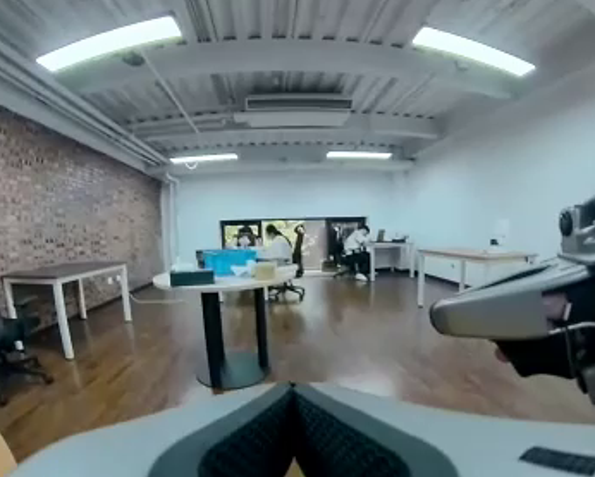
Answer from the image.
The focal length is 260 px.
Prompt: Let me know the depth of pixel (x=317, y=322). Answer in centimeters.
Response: 298.6 centimeters.

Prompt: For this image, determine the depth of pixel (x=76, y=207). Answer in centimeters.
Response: 294.2 centimeters.

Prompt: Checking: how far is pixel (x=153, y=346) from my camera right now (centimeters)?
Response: 220.7 centimeters.

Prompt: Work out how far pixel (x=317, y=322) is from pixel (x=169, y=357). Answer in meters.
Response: 1.674 meters.

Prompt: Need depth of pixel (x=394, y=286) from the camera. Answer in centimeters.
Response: 473.6 centimeters.

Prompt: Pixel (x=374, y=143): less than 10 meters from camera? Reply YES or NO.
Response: YES.

